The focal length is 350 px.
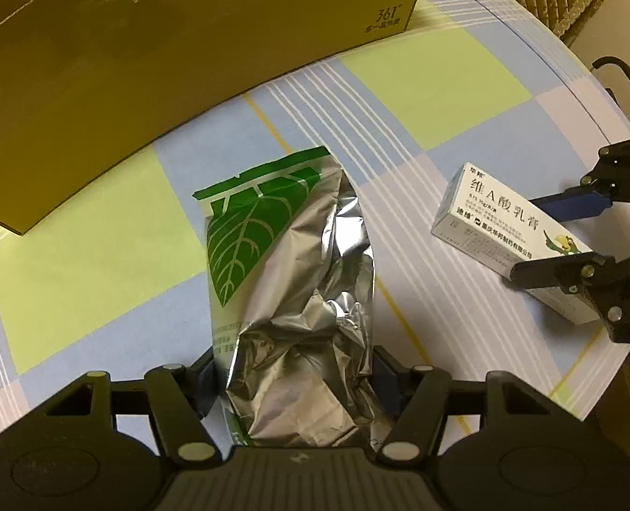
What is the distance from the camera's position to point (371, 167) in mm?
217

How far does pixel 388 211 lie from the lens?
209 mm

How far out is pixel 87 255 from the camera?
0.191 metres

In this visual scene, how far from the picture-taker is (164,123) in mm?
206

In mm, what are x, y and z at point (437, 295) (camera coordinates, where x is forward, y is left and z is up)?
(196, -73, -23)

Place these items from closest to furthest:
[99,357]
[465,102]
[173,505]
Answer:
1. [173,505]
2. [99,357]
3. [465,102]

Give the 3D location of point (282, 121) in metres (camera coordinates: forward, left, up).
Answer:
(0.224, 0.021, 0.091)

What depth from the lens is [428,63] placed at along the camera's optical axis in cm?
25.1

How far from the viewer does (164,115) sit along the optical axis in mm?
200

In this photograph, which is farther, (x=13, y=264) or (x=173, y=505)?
(x=13, y=264)

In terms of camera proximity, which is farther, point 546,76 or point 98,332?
point 546,76

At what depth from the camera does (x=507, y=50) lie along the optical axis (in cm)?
27.9

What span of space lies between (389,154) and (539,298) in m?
0.139

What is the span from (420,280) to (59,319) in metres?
0.229

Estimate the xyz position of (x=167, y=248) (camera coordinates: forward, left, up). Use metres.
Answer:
(0.192, 0.086, 0.005)

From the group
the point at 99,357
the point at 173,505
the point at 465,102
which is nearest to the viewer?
the point at 173,505

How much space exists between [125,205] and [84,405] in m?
0.159

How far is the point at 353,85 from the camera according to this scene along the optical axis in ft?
0.774

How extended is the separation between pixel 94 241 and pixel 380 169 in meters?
0.191

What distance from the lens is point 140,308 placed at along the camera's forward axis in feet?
0.596

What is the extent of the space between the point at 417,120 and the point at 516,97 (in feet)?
0.387

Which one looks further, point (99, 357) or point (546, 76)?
point (546, 76)

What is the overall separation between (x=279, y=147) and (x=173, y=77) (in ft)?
0.270
